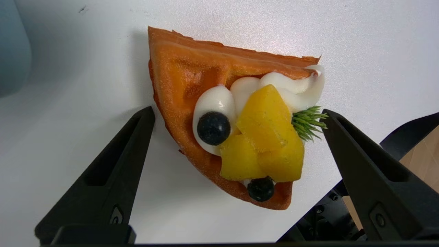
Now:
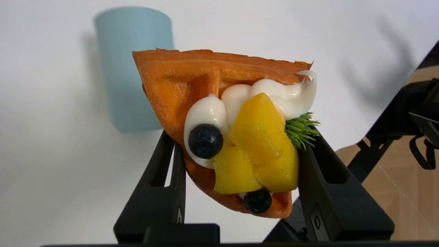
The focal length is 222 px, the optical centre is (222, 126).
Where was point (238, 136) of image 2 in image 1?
moved
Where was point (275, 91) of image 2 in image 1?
moved
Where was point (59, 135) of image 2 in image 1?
out of view
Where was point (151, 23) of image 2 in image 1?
out of view
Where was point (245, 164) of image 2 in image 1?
moved
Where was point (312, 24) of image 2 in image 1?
out of view
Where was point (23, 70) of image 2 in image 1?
out of view
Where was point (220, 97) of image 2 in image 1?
moved
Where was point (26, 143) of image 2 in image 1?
out of view
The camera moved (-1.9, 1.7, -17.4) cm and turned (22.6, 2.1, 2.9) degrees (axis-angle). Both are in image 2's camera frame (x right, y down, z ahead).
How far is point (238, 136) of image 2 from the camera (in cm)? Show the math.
Match in image 1: it moved, so can't triangulate
Estimated depth ≈ 8.7 cm
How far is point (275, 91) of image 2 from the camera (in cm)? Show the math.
Match in image 1: it moved, so can't triangulate
Estimated depth ≈ 9.5 cm
